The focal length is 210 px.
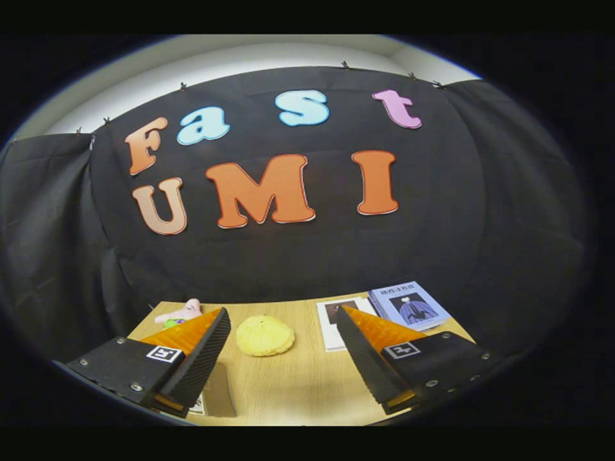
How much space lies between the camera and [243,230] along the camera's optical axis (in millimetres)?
632

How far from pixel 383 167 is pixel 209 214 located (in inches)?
23.18

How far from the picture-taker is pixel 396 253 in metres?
0.703

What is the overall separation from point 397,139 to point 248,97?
19.71 inches

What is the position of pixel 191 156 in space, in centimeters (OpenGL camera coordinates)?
(-36.5, 23.8, -53.7)

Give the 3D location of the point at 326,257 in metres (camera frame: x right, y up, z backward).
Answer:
(0.063, -0.088, -0.685)

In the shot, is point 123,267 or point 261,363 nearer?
point 261,363

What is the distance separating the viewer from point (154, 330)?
0.464m

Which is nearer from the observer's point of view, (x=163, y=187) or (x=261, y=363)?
(x=261, y=363)

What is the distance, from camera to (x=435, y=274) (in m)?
0.734

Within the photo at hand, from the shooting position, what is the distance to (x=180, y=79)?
45.4 centimetres

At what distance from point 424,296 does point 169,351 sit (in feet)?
2.062

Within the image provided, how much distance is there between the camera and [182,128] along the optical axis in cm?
50.4

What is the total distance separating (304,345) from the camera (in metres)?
0.455

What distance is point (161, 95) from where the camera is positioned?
0.457m

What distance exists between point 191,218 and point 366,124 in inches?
25.86

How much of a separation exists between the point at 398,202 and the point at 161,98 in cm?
91.7

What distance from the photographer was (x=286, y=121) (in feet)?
1.783

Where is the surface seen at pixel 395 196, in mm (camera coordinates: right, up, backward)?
(305, 113, -640)

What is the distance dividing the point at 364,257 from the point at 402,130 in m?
0.467

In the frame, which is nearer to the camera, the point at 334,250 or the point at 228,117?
the point at 228,117
